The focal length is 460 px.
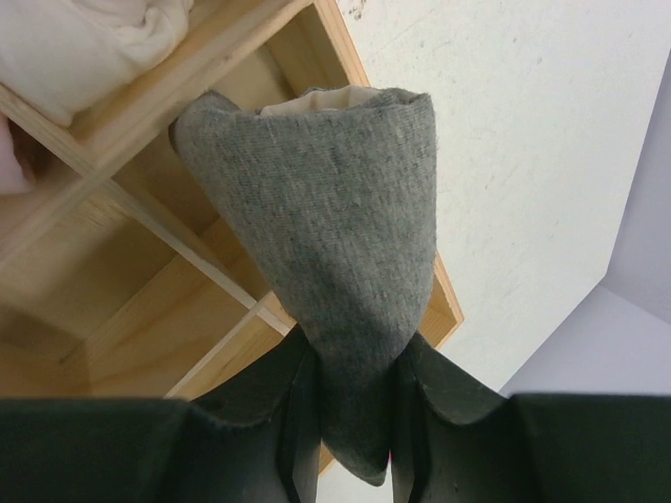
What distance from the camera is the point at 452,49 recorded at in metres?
0.24

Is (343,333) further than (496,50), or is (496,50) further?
(496,50)

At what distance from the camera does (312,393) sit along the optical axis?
108 millimetres

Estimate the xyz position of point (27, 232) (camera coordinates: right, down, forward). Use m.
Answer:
(-0.073, -0.005, 0.112)

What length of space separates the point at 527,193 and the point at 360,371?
13.28 inches

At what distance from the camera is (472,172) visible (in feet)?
1.04

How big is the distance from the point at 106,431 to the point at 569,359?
2.450ft

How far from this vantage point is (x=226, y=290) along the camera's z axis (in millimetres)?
163

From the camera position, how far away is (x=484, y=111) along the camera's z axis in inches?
11.42

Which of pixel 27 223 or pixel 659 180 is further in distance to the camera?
pixel 659 180

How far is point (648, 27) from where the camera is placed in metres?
0.37

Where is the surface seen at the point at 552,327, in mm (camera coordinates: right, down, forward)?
(331, 116, 675)

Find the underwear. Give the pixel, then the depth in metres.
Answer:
[330,231], 0.093 metres

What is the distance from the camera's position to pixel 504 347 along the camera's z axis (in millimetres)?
575

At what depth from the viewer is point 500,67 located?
27.7 cm

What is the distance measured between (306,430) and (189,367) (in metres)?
0.09

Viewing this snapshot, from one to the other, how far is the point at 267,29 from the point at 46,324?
0.14 metres

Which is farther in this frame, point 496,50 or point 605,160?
point 605,160
